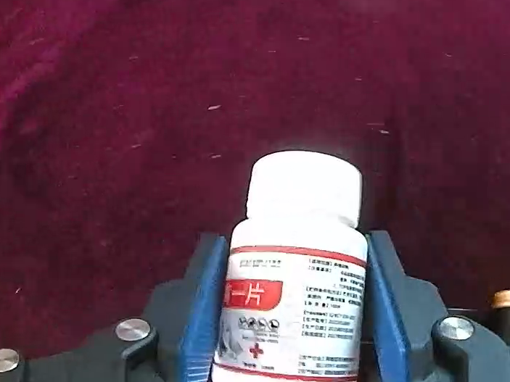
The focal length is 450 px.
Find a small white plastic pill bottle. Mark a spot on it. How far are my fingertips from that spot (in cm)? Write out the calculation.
Where the fingertips would meet: pixel (291, 246), depth: about 13.1 cm
Small white plastic pill bottle: pixel (297, 284), depth: about 9.3 cm
Ahead = object depth - fingertip depth = 9.3 - 13.1 = -3.8 cm
Right of the fingertips: about 0.1 cm
Down from the fingertips: about -0.1 cm
Straight-line distance = sqrt(ahead^2 + right^2 + down^2) = sqrt((-3.8)^2 + 0.1^2 + (-0.1)^2) = 3.8 cm
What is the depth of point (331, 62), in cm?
15.8
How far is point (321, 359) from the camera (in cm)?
8.7
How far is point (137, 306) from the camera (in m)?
0.121
